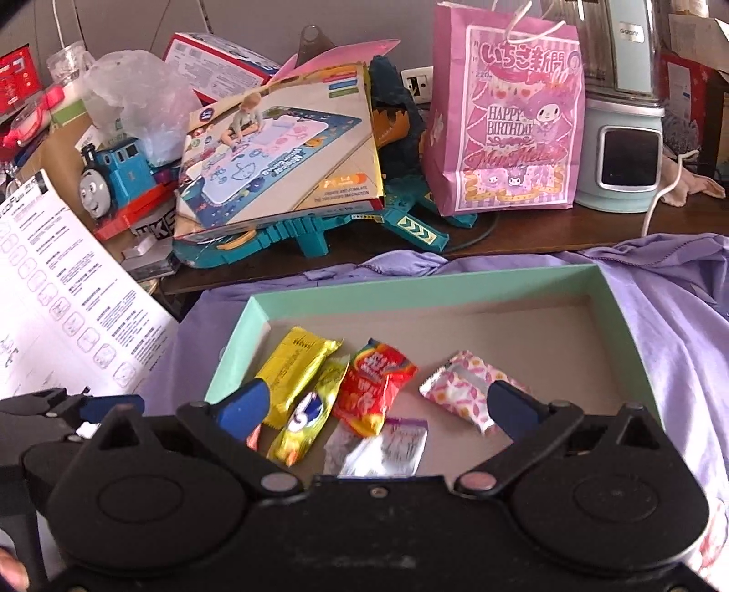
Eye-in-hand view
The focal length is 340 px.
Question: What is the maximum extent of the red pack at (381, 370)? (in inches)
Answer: about 3.2 inches

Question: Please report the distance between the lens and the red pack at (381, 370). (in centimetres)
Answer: about 29.3 centimetres

